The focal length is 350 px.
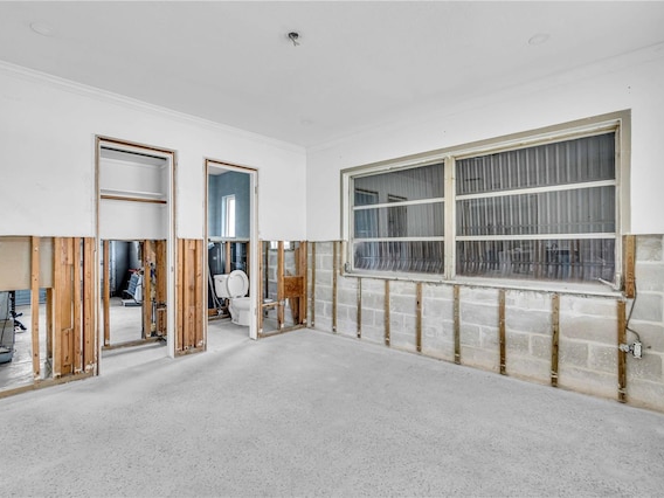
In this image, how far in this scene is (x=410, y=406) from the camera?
9.23 ft

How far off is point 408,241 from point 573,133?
6.57ft

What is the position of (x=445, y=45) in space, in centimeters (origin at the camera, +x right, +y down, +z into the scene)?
(89, -160, 274)

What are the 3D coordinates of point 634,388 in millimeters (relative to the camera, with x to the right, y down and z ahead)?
(2467, 1140, 2842)

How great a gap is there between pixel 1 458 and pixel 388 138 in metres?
4.52

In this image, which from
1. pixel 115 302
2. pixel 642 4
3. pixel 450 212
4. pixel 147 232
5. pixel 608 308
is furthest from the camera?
pixel 115 302

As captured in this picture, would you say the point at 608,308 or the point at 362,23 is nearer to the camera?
the point at 362,23

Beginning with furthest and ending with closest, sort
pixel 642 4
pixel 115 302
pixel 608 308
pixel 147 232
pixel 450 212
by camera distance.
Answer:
1. pixel 115 302
2. pixel 147 232
3. pixel 450 212
4. pixel 608 308
5. pixel 642 4

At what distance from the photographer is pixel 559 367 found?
125 inches

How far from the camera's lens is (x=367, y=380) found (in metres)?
3.36

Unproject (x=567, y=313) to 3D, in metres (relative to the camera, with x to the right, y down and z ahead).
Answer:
(2.12, 0.58, 3.13)

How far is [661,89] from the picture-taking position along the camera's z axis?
2735 mm

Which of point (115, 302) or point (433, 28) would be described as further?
point (115, 302)

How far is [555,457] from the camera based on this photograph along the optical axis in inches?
84.0

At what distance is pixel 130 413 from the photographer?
268 centimetres

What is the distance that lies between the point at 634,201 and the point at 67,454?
4.48 meters

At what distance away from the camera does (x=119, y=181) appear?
4.66 metres

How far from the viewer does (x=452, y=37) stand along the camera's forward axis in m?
2.65

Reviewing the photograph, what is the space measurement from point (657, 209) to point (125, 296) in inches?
362

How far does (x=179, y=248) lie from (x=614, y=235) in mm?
4402

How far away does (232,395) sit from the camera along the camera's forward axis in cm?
299

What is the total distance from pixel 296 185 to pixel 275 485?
4.25 meters

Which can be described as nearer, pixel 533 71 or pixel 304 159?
pixel 533 71
